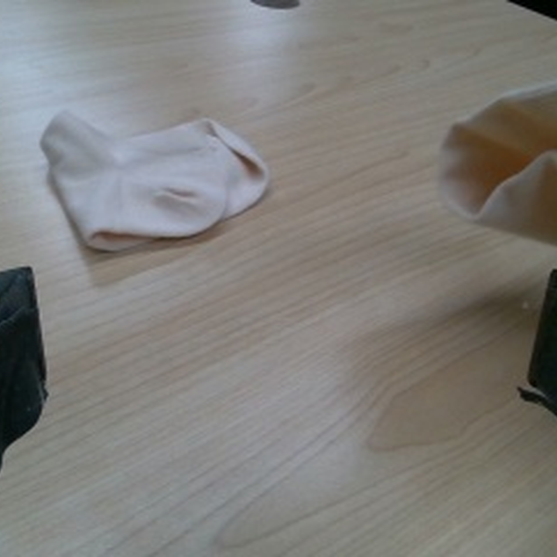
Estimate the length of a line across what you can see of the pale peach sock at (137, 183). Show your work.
True span: about 10.5 cm
Edge pixels: (50, 179), (265, 190)
Apparent span = sqrt((265 - 50)^2 + (190 - 179)^2) = 215 px
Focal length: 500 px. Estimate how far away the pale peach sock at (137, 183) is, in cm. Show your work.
Depth = focal length * true span / apparent span = 500 * 10.5 / 215 = 24.4 cm
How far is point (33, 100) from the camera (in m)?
0.307
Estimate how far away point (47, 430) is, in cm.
15.8
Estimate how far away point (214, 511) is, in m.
0.145
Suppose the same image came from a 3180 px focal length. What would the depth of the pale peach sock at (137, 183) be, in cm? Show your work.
Depth = focal length * true span / apparent span = 3180 * 10.5 / 215 = 155.3 cm
